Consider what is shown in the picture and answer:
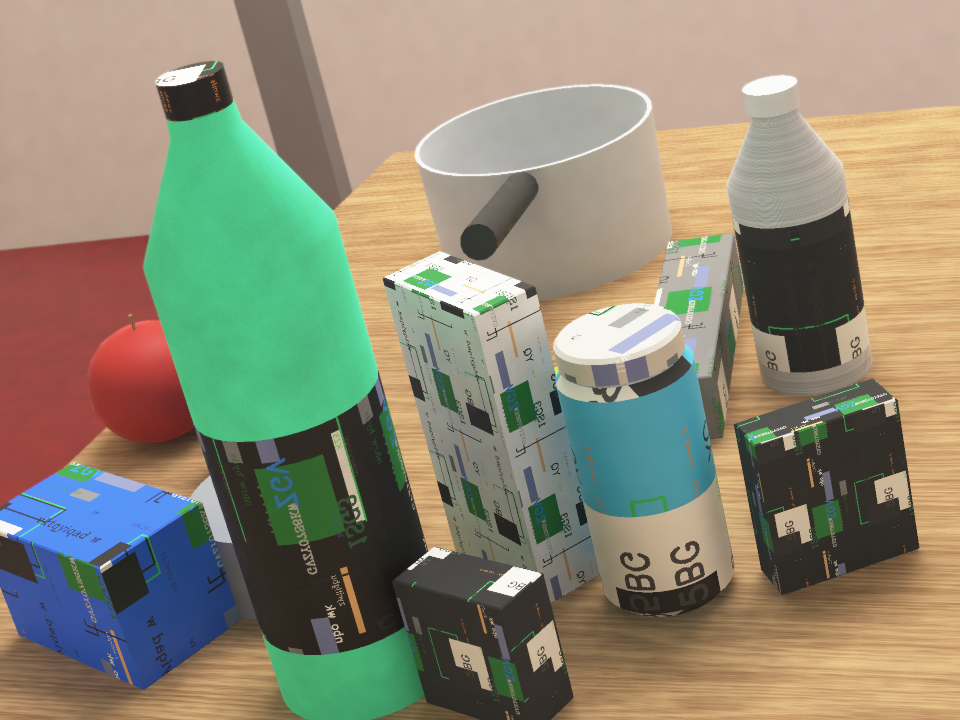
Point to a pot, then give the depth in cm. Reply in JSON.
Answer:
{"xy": [566, 201], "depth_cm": 126.4}

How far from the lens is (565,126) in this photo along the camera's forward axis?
1.410m

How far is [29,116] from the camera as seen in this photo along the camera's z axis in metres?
4.354

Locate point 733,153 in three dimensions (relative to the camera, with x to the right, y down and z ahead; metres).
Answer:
(0.197, -0.160, 1.468)

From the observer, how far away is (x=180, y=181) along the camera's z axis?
806 millimetres

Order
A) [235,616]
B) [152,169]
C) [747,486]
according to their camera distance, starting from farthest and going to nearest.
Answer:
[152,169] > [235,616] > [747,486]

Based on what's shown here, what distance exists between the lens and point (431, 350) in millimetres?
936

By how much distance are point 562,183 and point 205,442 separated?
1.538ft

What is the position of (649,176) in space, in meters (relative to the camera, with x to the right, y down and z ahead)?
(0.117, -0.126, 1.301)

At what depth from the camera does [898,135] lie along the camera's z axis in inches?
56.03

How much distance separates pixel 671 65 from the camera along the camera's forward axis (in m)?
3.848

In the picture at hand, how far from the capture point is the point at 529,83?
395.7 cm

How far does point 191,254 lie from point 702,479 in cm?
26.4

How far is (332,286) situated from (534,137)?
61.5 cm

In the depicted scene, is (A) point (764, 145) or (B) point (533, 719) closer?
(B) point (533, 719)

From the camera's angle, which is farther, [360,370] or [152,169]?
[152,169]

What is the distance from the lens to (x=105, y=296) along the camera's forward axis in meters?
4.106

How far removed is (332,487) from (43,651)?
264mm
